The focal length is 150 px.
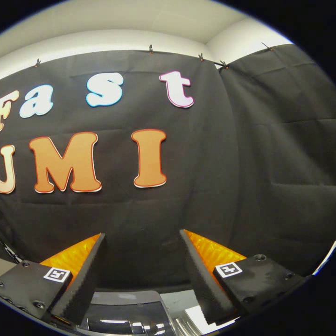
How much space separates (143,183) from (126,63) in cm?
85.7

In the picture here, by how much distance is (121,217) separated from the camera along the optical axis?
74.6 cm

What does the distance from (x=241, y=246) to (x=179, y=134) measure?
927mm

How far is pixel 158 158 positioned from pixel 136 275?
918mm

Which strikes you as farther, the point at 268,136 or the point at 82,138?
the point at 268,136

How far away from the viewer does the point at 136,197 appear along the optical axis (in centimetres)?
76.7

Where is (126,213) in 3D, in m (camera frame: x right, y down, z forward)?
(-0.213, 0.280, 0.755)

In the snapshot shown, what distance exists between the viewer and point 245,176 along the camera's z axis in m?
0.888

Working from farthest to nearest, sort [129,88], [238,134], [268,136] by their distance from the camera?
1. [238,134]
2. [268,136]
3. [129,88]

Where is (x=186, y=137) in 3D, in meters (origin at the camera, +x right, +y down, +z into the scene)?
(0.107, -0.197, 0.836)

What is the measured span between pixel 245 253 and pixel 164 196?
0.768 meters

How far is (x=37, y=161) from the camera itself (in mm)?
581

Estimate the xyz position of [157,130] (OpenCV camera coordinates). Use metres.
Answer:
(-0.050, -0.223, 0.779)

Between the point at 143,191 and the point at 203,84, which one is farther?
the point at 203,84

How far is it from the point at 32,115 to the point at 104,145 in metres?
0.505

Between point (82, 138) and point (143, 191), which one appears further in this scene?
point (143, 191)

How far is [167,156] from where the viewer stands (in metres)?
0.804

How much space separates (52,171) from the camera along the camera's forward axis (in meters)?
0.618

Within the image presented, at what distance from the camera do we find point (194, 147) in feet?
2.793

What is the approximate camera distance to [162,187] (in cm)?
80.4

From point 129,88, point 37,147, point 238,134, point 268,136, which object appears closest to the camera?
point 37,147

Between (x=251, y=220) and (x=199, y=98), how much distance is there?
37.04 inches

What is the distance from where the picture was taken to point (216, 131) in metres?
0.899
